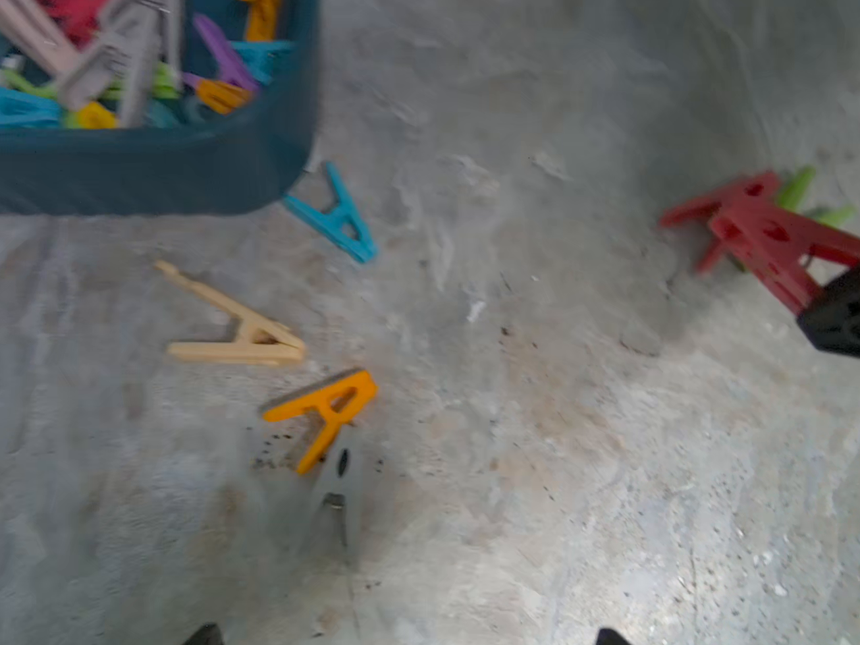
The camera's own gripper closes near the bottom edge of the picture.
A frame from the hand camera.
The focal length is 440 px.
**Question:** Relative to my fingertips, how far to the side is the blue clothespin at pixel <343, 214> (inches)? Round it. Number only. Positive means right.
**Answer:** -1

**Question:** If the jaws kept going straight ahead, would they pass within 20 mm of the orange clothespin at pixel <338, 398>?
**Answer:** No.

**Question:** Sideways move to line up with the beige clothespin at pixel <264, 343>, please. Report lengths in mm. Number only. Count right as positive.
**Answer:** -64

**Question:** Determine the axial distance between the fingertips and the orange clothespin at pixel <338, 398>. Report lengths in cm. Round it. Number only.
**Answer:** 11

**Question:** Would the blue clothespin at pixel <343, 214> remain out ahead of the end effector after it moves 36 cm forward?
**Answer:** No.

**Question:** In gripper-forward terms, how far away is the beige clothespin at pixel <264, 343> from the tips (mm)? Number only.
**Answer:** 124

